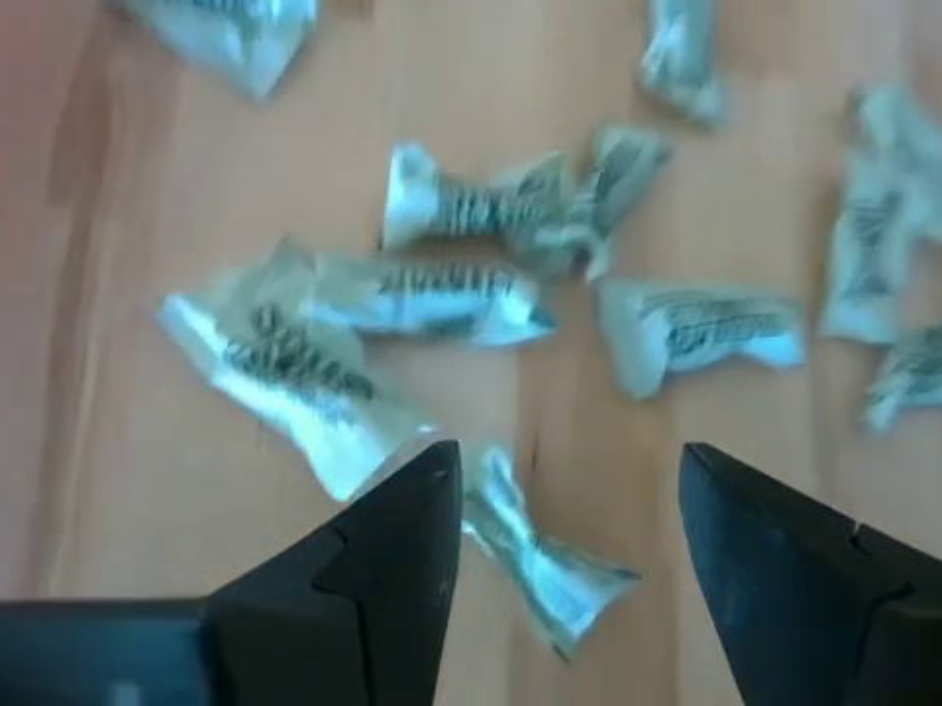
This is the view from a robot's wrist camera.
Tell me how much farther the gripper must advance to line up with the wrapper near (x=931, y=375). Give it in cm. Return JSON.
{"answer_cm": 7.5}
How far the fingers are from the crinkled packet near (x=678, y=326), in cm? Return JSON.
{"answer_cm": 6.6}
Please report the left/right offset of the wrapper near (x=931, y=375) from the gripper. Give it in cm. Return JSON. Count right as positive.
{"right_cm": 11.1}
